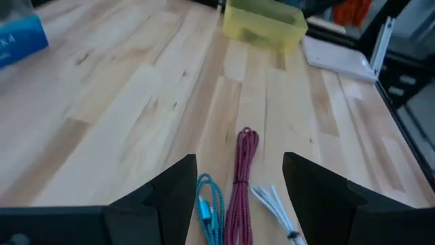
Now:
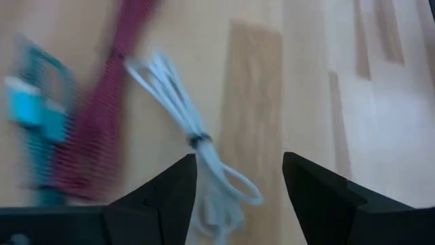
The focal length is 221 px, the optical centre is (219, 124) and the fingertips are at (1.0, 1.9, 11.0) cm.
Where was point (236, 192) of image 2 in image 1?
out of view
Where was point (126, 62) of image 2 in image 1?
[249, 186]
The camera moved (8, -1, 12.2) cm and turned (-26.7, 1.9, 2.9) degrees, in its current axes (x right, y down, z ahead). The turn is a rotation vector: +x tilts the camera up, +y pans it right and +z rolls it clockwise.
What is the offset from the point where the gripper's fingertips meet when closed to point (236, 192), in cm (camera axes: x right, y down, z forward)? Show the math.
In image 1: out of view, so can't triangulate
Estimated depth ≈ 13.2 cm
Right of the camera = (x − centre x) × depth ÷ focal length = (236 − 219) × 13.2 ÷ 221 = 1.0 cm
Down from the camera = (y − centre y) × depth ÷ focal length = (192 − 124) × 13.2 ÷ 221 = 4.1 cm
From the fingertips = (right, down, depth) − fingertips = (1.0, 4.1, 13.2) − (1.0, 1.9, 11.0) = (0.0, 2.2, 2.2) cm
Between the fingers? no
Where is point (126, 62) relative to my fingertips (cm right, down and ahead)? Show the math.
In image 1: (249, 186)
Lens distortion: small
Without the rotation = (249, 186) rotated by (26.7, -1.9, -2.9) degrees = (241, 80)
Parallax in x = 241 − 126 = 115 px
Pixels from centre = 241 − 219 = 22 px
Depth = (focal length × move right − pixels from centre × move ahead) ÷ parallax = (221 × 8 − 22 × 12.2) ÷ 115 = (1768 − 268.4) ÷ 115 = 1499.6 ÷ 115 = 13.0 cm
Right of the camera = (x − centre x) × depth ÷ focal length = (126 − 219) × 13.0 ÷ 221 = -5.5 cm
Down from the camera = (y − centre y) × depth ÷ focal length = (62 − 124) × 13.0 ÷ 221 = -3.6 cm
From the fingertips = (right, down, depth) − fingertips = (-5.5, -3.6, 13.0) − (1.0, 1.9, 11.0) = (-6.5, -5.5, 2.0) cm
Between the fingers? no
